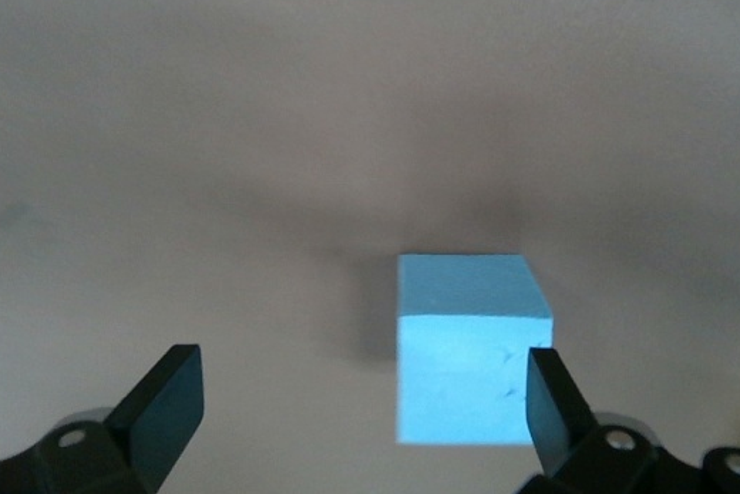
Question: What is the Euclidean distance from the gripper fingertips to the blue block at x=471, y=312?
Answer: The blue block at x=471, y=312 sits 5 centimeters from the gripper's fingertips.

